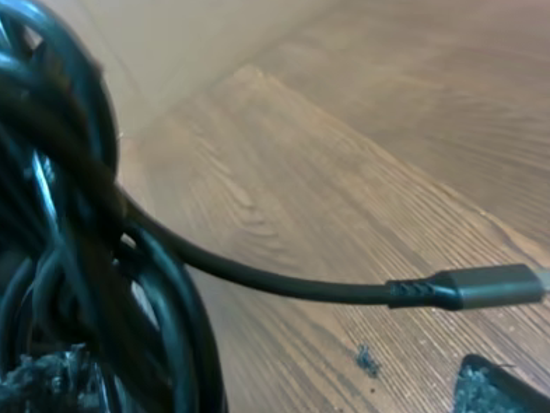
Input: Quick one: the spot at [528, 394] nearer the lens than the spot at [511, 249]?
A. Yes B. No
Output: A
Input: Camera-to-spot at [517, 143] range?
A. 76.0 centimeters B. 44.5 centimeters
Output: B
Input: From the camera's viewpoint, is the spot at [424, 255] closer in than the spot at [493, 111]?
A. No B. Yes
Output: B
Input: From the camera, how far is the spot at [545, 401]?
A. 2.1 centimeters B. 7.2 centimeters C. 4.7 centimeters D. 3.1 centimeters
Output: B
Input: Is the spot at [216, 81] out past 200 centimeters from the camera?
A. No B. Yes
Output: A
